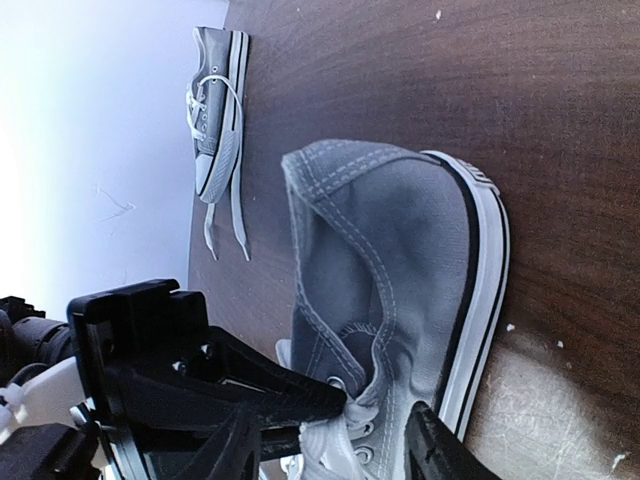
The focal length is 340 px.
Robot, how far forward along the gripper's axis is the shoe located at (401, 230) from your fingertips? 3.8cm
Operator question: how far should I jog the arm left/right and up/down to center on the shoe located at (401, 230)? 2.3cm right, 4.6cm up
